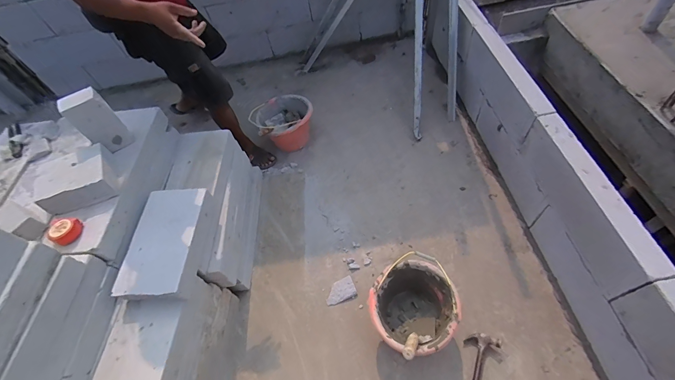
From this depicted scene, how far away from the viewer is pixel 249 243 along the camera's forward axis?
138.1cm

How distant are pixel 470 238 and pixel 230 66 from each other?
76.47 inches

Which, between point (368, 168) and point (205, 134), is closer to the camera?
point (205, 134)

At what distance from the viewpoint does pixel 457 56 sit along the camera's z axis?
5.606 feet

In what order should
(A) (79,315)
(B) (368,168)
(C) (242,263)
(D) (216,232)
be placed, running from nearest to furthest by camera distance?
(A) (79,315) < (D) (216,232) < (C) (242,263) < (B) (368,168)

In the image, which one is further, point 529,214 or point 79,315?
point 529,214

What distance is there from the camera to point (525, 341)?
1.12 m

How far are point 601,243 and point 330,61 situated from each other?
1785 mm

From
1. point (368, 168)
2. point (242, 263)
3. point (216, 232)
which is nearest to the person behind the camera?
point (216, 232)

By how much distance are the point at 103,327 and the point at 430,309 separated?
3.482 feet

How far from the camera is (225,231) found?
3.962 ft

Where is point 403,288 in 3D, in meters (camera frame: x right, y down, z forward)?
(0.258, 0.384, 1.248)

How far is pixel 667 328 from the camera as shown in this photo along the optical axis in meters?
0.78

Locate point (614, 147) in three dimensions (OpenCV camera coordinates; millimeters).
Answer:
(1726, -264, 1965)

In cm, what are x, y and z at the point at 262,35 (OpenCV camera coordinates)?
(-50.2, -103.9, 216.7)

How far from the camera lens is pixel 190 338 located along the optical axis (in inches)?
38.77

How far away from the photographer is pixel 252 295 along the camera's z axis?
1.34 metres

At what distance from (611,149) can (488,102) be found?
1.13 metres

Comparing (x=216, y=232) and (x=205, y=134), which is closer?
(x=216, y=232)

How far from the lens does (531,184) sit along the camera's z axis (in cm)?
126.8

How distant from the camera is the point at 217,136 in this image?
4.514 ft

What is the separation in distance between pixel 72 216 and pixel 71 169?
147mm

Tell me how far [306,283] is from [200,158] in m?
0.67
